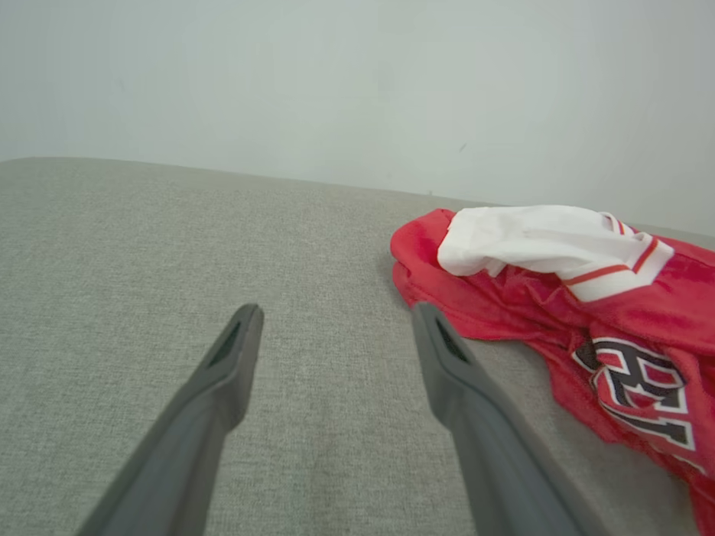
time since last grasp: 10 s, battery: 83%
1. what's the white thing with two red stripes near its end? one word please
sock
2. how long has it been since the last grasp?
it's been 10 s since the last grasp.
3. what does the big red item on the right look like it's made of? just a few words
soft, thin fabric
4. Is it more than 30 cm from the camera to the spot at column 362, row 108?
yes
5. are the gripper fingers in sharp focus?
no, the gripper fingers look blurry while the surface behind them is sharper.
